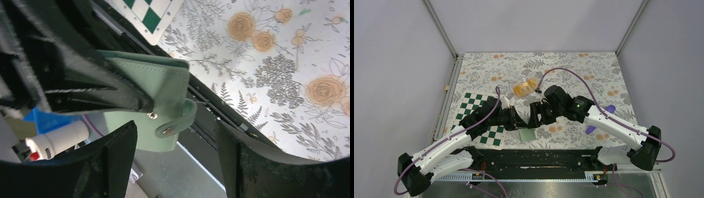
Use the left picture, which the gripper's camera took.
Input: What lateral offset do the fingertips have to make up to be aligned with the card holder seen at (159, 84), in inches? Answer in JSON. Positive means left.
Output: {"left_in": 0.5}
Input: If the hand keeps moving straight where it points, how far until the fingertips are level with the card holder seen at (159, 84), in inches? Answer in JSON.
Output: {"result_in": 0.7}
